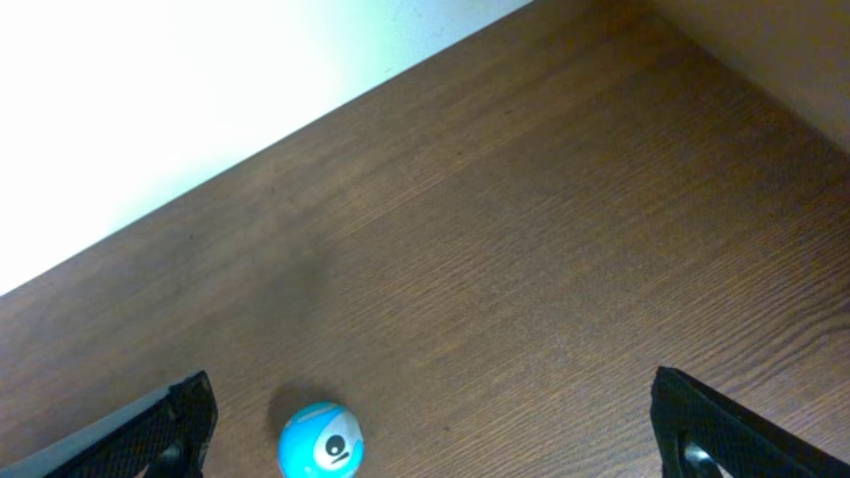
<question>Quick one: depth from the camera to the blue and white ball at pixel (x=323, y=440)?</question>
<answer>28.2 cm</answer>
